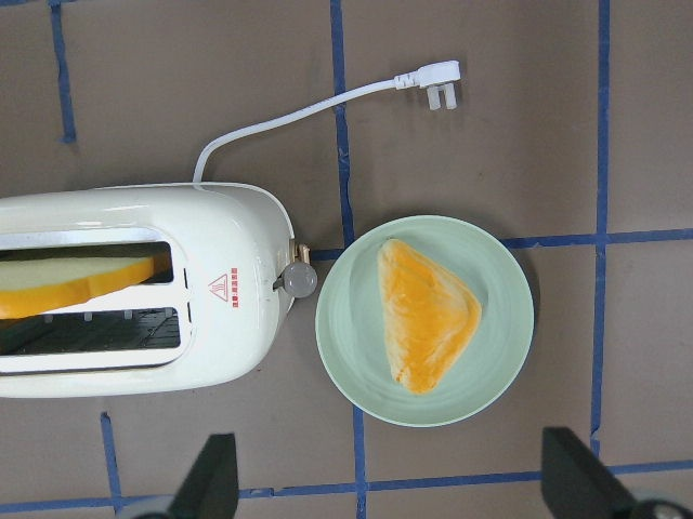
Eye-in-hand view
How far forward is the grey end knob at (297, 280), measured from the fingertips along where the gripper points? No need to be exact. Tell me briefly.
That'd be 179 mm.
Relative to the gripper, how far over to the left or right is the grey end knob at (297, 280)? No need to be exact. Tell me briefly.
Maybe 47 mm left.
How far vertically does the grey end knob at (297, 280) sit from the gripper's forward line, in the gripper's own frame? No need to be exact. Tell me briefly.
28 mm up.
